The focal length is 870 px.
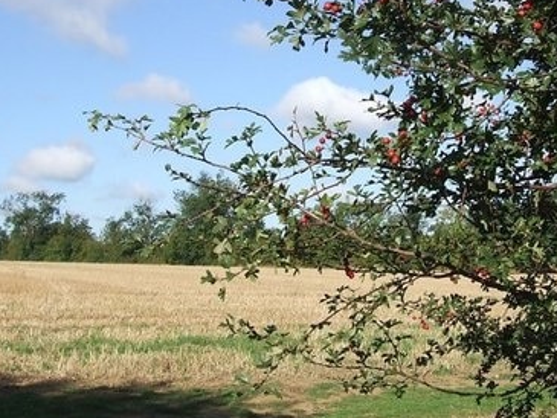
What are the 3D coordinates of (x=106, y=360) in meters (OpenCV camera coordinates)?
(-3.22, 2.84, 16.51)

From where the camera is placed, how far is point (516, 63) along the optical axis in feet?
9.70

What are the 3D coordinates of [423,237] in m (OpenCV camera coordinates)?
(0.57, 0.11, 3.37)

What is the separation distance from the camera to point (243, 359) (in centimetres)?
1687

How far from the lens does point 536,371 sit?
3792 mm

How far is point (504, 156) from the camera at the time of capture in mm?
3363

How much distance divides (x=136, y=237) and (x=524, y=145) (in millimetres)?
1539

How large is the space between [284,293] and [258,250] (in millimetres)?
32415

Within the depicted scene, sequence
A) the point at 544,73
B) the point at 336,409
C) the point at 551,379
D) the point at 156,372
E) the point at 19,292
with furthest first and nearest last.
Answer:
the point at 19,292, the point at 156,372, the point at 336,409, the point at 551,379, the point at 544,73

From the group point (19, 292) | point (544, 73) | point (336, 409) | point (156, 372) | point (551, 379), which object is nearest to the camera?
point (544, 73)

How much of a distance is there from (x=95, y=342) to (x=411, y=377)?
54.2ft

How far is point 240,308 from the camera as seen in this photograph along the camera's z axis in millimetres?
27749

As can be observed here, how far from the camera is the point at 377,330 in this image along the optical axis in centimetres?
372

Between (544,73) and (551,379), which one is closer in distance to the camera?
(544,73)

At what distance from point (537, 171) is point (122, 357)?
558 inches

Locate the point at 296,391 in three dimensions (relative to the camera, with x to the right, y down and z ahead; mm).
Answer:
(317, 3111, 14882)

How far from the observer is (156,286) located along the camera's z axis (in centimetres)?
4094

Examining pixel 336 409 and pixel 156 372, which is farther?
pixel 156 372

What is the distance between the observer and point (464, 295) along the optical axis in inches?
171

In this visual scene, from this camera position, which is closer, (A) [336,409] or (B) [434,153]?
(B) [434,153]

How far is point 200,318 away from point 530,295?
73.6ft

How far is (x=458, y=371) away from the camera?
51.2ft

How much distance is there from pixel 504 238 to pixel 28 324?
68.0 ft
